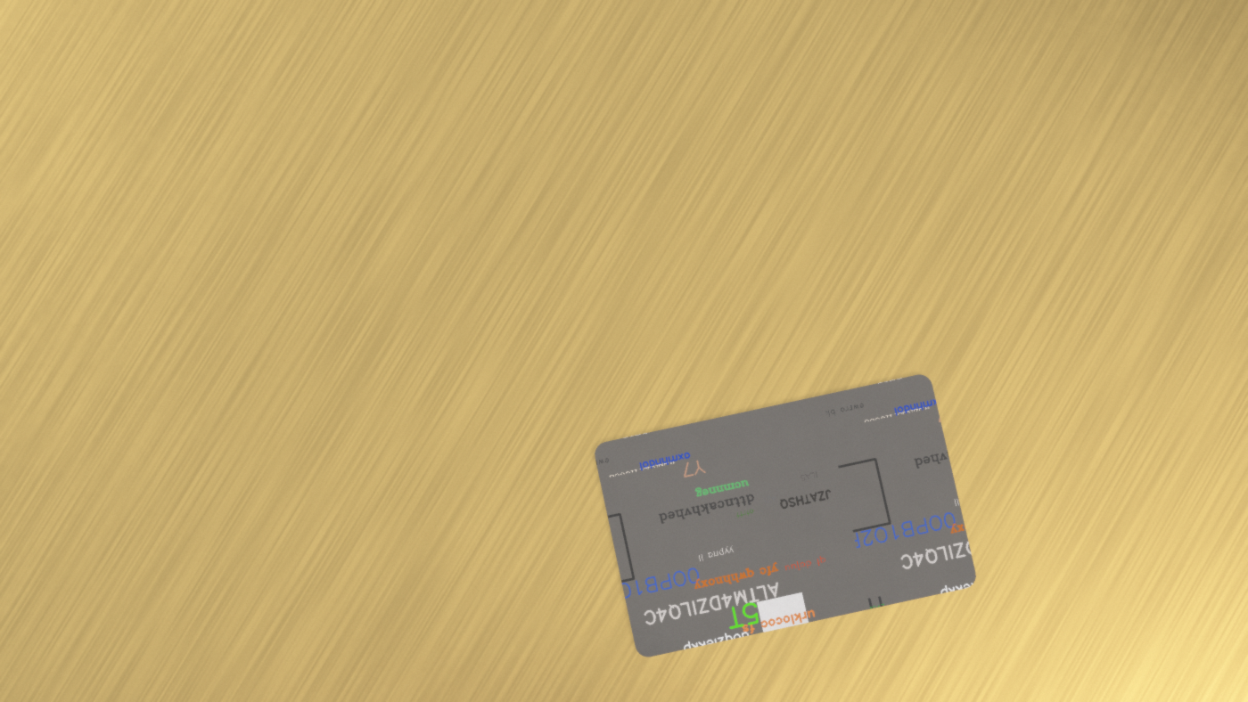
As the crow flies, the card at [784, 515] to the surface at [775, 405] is 27 millimeters.
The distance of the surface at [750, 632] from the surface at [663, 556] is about 28 millimeters.
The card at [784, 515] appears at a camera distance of 372 millimeters.
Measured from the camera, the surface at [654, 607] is 370 millimeters away.
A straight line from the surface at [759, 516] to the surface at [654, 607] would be 34 millimeters long.
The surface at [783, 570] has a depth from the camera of 371 millimeters.
